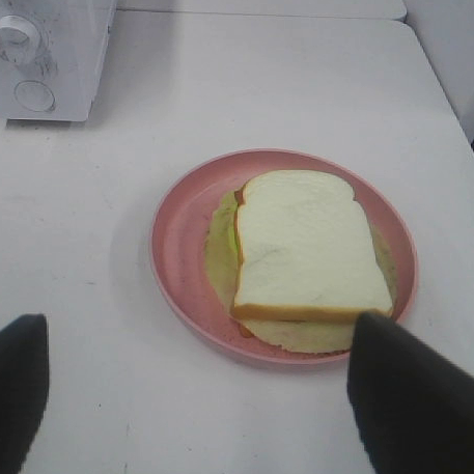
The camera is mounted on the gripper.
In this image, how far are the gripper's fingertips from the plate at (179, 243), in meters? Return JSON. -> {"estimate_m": 0.310}
